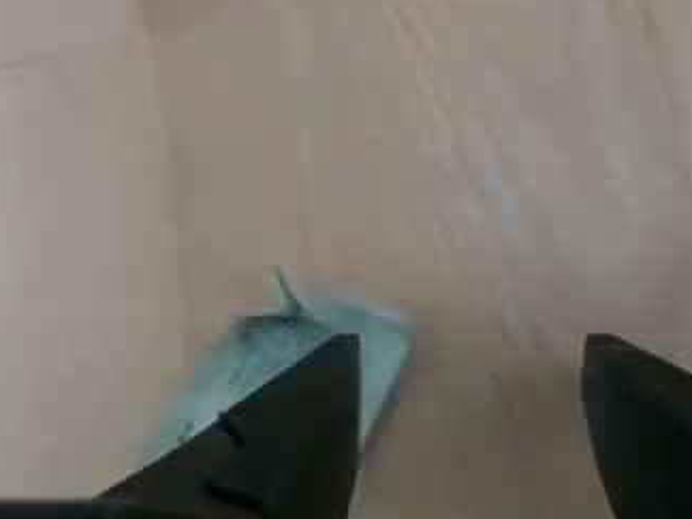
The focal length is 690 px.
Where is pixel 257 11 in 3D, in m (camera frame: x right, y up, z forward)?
(-0.018, 0.052, 0.146)

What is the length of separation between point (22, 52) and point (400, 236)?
0.324ft

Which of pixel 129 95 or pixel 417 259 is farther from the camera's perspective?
pixel 129 95

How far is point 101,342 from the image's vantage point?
0.466 feet

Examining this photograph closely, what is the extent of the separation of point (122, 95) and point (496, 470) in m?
0.108

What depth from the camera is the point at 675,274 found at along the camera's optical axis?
114 mm

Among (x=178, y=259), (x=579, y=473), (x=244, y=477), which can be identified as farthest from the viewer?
(x=178, y=259)

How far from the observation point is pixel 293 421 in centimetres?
7.5

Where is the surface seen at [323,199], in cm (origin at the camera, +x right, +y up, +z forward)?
(-0.4, 1.2, 13.5)

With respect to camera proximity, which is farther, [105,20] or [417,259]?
[105,20]

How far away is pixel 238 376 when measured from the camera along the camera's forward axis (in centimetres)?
13.2

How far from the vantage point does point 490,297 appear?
12.2 cm

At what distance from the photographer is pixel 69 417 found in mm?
141

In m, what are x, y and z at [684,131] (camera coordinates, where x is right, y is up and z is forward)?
(0.061, 0.023, 0.118)

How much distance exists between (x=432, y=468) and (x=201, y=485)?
0.216 ft

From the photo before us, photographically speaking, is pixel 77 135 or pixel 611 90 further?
pixel 77 135

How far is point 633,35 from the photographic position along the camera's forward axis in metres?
0.124

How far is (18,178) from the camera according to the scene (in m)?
0.155

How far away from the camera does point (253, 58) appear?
0.474ft

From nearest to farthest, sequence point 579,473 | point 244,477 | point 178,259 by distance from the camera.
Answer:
point 244,477, point 579,473, point 178,259

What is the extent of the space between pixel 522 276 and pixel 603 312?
15mm

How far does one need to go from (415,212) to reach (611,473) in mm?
58

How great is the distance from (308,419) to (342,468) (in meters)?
0.018
